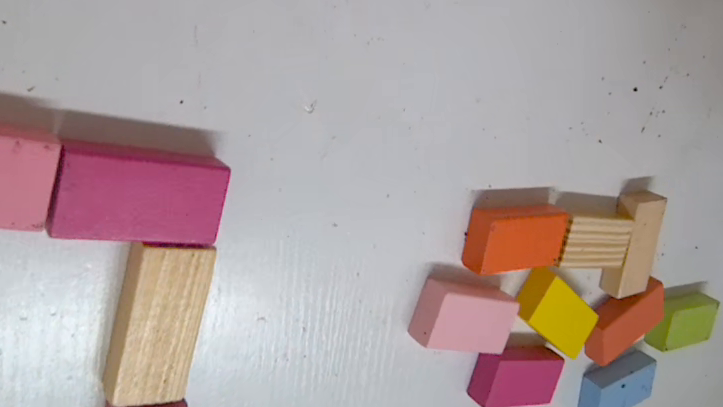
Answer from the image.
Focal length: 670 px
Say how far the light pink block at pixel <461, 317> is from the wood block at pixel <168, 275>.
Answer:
I get 6.3 inches.
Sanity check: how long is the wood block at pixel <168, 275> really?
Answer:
Looks like 2.3 inches.
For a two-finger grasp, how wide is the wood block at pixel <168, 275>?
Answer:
The wood block at pixel <168, 275>: about 1.2 inches.
